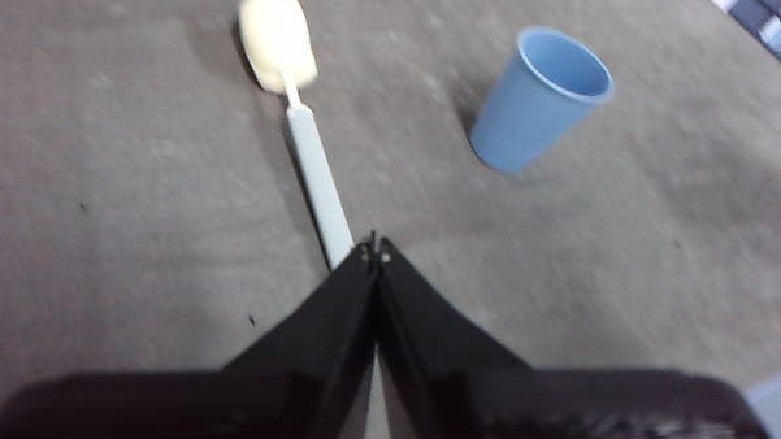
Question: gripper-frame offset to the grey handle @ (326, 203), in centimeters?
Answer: Move the gripper 3.3 centimeters left, 11.0 centimeters down and 24.5 centimeters forward.

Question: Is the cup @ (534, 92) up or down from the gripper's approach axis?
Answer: To aim directly at the cup @ (534, 92), the end effector must shift, in its own frame, down.

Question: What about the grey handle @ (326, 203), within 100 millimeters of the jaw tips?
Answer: no

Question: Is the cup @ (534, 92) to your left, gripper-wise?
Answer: no

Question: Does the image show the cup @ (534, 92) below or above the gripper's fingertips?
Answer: The cup @ (534, 92) appears above the gripper's fingertips in the image.

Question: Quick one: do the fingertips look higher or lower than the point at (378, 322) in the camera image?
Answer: In the camera image, the fingertips appear higher than the point at (378, 322).

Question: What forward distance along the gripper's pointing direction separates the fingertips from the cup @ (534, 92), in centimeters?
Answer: Still 31.0 centimeters.

